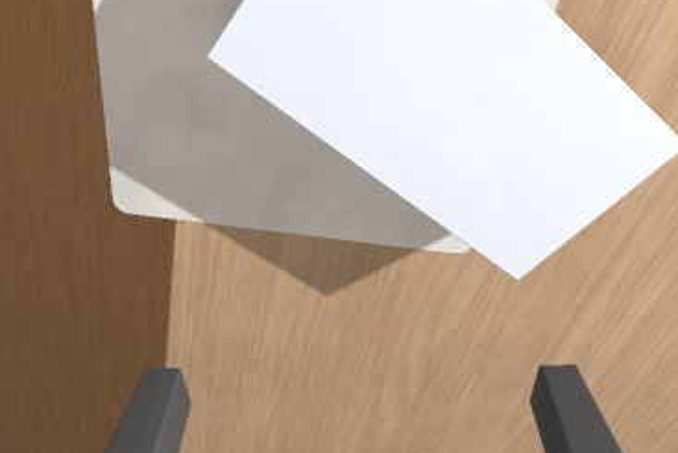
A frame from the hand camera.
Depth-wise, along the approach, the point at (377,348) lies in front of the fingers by 29.1 cm.
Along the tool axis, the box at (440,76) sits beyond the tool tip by 22.0 cm.
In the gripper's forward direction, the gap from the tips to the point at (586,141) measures 21.9 cm.
